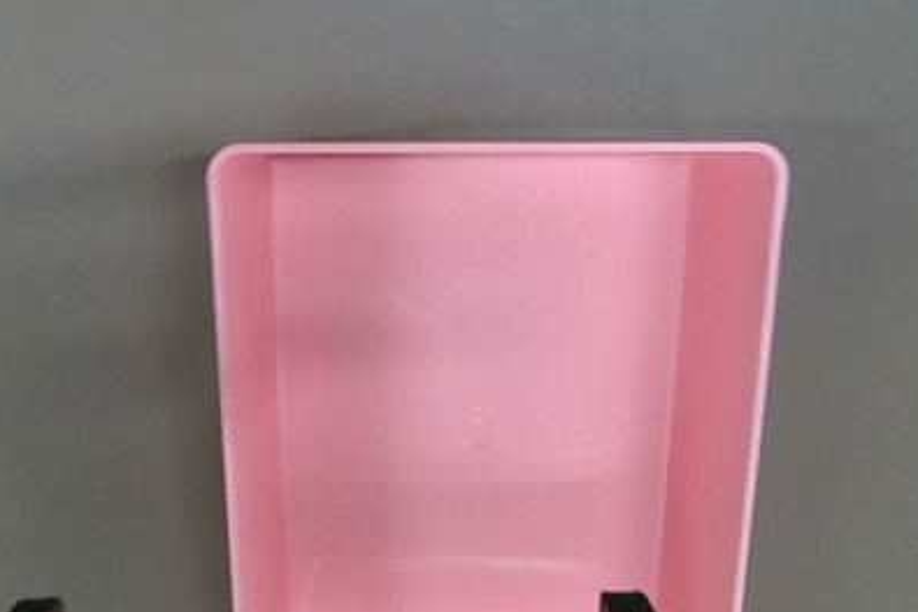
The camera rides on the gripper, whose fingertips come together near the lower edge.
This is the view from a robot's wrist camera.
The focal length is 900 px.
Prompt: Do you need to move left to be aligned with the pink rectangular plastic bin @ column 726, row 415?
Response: no

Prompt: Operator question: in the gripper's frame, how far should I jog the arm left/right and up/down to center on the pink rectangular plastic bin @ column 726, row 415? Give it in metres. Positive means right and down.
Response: (0.172, 0.035)

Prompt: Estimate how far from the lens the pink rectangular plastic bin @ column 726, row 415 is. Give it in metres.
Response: 0.428

